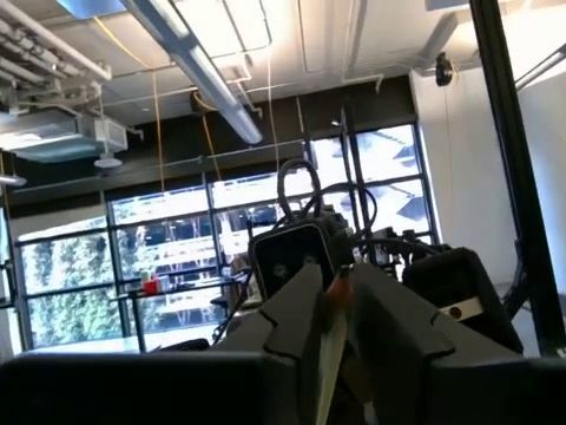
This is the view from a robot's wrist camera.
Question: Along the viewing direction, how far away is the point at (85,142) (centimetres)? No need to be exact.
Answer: The distance from the camera to the point at (85,142) is 432cm.

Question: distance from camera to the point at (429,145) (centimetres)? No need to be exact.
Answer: In this image, the depth of the point at (429,145) is roughly 447cm.

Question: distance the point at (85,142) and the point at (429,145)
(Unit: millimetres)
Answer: A straight line from the point at (85,142) to the point at (429,145) would be 3926mm long.

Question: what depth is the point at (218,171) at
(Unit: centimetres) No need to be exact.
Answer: The range from the camera to the point at (218,171) is 482cm.

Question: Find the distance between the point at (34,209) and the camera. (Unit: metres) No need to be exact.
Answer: Measured from the camera, the point at (34,209) is 4.97m away.

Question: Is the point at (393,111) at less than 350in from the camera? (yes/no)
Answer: yes

